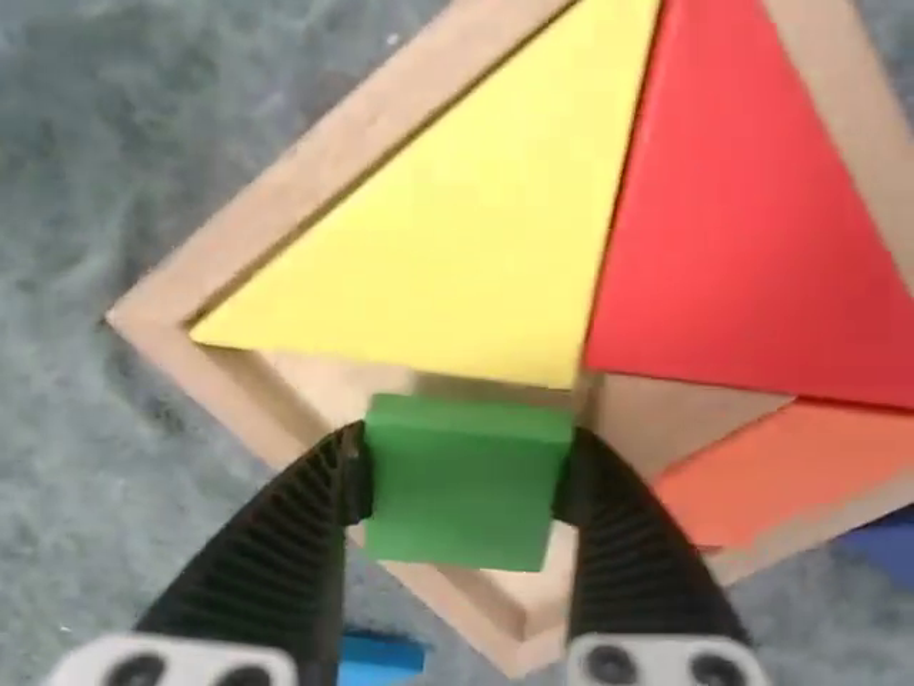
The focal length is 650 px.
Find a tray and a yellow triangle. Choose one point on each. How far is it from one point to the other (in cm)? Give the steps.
Tray: pixel (244, 257), depth ≈ 11.3 cm
Yellow triangle: pixel (444, 243), depth ≈ 11.0 cm
Offset across the image ≈ 3.5 cm
Depth offset = 11.3 - 11.0 = 0.3 cm
Straight-line distance = √(offset across the image² + depth offset²) = √(3.5² + 0.3²) = 3.5 cm
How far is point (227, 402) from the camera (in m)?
0.131
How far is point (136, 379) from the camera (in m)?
0.135
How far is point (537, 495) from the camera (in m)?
0.119
